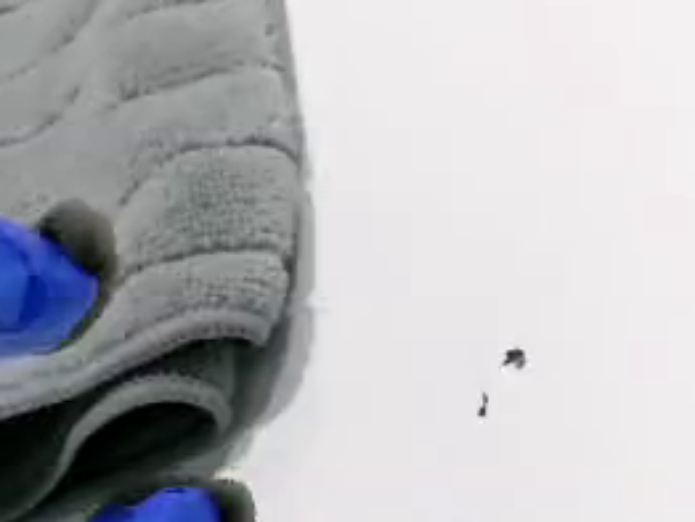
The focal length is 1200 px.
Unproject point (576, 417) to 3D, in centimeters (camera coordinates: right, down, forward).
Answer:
(3.3, 2.2, 17.0)

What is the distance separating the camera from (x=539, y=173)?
194mm

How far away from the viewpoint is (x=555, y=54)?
20.6cm

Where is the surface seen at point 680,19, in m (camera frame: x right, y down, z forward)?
(0.052, -0.037, 0.194)

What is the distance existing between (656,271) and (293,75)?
0.297 ft

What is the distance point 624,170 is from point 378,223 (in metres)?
0.04

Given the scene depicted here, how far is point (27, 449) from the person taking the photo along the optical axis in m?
0.19

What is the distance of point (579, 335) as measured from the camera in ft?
0.58

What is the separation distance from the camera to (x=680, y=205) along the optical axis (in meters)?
0.18

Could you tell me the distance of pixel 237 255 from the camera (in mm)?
190

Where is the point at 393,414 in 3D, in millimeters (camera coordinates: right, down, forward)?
(7, 24, 188)

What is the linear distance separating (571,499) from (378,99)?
0.299 feet

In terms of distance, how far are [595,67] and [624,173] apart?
0.89 inches

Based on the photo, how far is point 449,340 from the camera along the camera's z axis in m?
0.19

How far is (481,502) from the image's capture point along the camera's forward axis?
172mm

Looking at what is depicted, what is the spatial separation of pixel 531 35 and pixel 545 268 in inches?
1.88

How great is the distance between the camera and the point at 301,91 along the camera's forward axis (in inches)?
9.45
